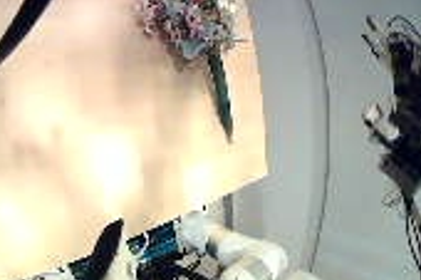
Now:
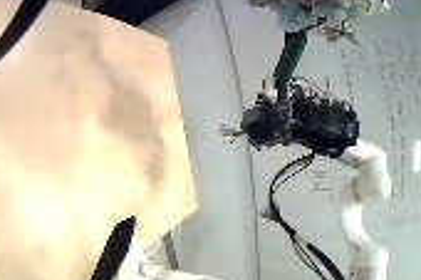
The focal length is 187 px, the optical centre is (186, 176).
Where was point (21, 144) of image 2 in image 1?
[93, 79]
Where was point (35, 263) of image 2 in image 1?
[94, 195]
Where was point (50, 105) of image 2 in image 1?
[125, 45]
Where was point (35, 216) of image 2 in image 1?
[101, 149]
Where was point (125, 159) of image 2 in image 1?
[197, 107]
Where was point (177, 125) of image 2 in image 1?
[253, 81]
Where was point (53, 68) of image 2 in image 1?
[127, 12]
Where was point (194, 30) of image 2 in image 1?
out of view
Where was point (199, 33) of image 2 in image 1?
out of view
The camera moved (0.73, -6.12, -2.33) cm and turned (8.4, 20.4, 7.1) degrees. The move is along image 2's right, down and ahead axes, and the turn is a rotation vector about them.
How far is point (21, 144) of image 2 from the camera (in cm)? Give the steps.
In image 1: (93, 79)
Lens distortion: too large to triangulate
Depth by eye: about 29.2 cm
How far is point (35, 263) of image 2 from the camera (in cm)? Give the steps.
In image 1: (94, 195)
Lens distortion: too large to triangulate
Depth by eye: about 29.8 cm
